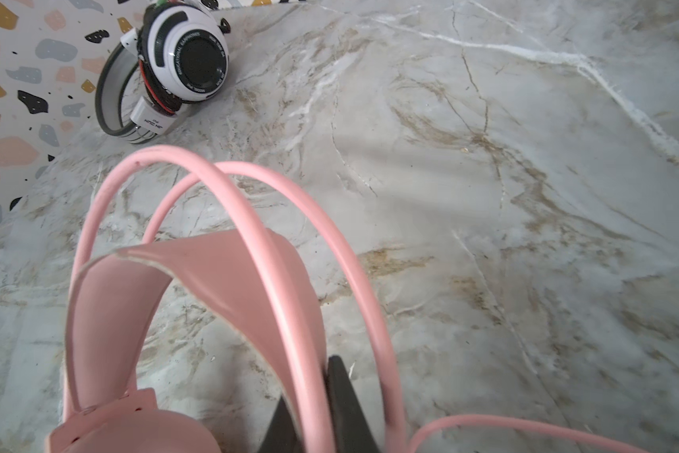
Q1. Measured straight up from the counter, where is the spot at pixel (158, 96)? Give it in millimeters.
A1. It's 48 millimetres up.

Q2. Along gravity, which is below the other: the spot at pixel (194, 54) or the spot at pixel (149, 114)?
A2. The spot at pixel (149, 114) is lower.

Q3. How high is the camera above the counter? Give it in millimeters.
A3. The camera is at 195 millimetres.

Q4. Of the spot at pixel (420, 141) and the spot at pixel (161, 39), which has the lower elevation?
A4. The spot at pixel (420, 141) is lower.

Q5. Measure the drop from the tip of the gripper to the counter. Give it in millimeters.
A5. I'd estimate 95 millimetres.

